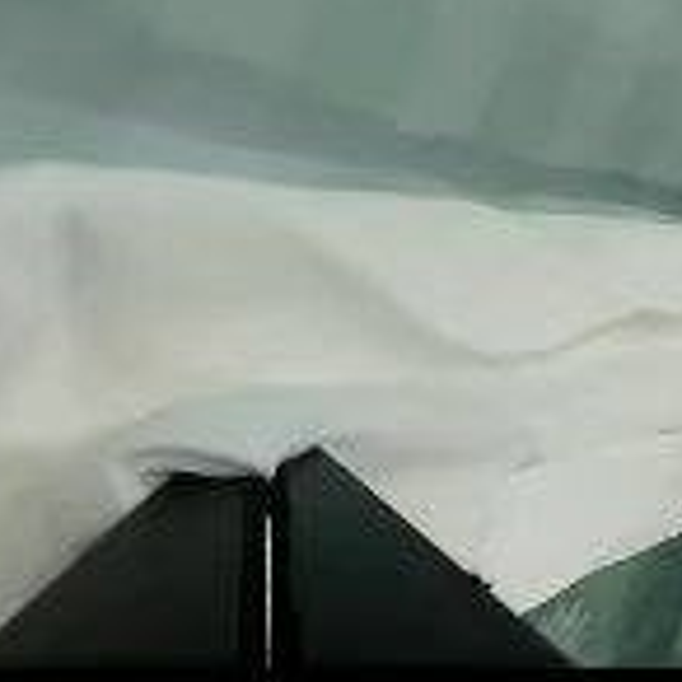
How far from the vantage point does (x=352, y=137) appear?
0.825 feet

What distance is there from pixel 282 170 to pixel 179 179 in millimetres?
27

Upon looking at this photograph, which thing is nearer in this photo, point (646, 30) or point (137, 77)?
point (137, 77)

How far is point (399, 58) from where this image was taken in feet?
0.828

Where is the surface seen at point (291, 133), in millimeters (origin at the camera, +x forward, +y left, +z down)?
(234, 10, -44)

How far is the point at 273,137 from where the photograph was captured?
0.230 m

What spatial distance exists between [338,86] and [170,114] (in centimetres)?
4.8

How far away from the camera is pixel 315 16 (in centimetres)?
22.5

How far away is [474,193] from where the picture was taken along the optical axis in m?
0.303

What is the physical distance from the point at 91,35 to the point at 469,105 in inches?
4.83

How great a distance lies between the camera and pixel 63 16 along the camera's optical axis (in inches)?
7.03

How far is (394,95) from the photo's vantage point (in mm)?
257

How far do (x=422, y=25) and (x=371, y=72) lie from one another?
0.73 inches

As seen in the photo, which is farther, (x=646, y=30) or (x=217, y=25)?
(x=646, y=30)

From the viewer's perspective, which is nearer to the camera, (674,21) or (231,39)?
(231,39)

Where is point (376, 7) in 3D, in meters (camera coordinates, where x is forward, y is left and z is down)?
(0.238, -0.008, -0.072)

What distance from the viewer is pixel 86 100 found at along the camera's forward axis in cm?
18.9

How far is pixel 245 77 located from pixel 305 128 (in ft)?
0.079

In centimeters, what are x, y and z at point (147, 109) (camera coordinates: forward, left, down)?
(20.1, 3.5, -4.2)

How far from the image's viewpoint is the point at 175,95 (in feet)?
0.671

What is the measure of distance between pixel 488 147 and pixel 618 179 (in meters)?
0.088
